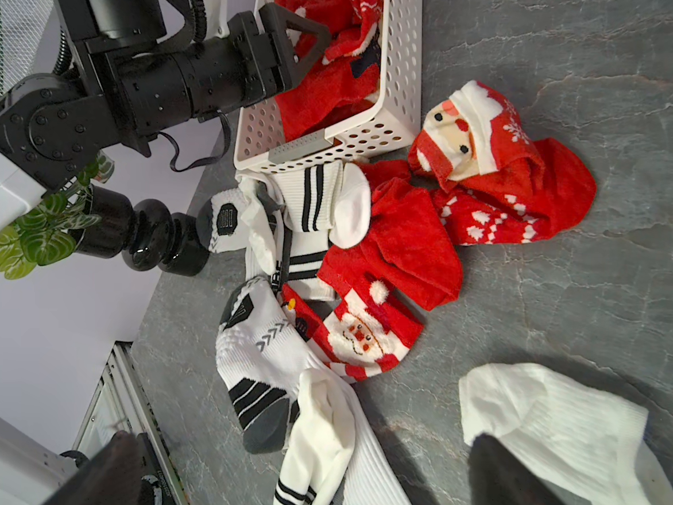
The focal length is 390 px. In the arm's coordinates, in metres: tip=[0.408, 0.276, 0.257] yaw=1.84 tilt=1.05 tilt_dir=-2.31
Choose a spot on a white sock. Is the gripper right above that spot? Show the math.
White sock: pixel (568, 444)
Where the gripper would land: (541, 421)
Error right in the image ~ 0.013 m
Error up in the image ~ -0.012 m
Image right, in the arm's axes = (cos(yaw), sin(yaw)) = (cos(1.84), sin(1.84)) = (-0.266, 0.964)
Image up, in the arm's axes = (-sin(yaw), cos(yaw)) = (-0.964, -0.266)
Move = error right * image right + error up * image up = 0.013 * (-0.266, 0.964) + (-0.012) * (-0.964, -0.266) = (0.008, 0.016) m
Target = tip + move = (0.408, 0.276) + (0.008, 0.016) = (0.416, 0.292) m
Distance to move = sqrt(0.008**2 + 0.016**2) = 0.018 m
Lined up (within 0.02 m)? 0.018 < 0.02, so yes
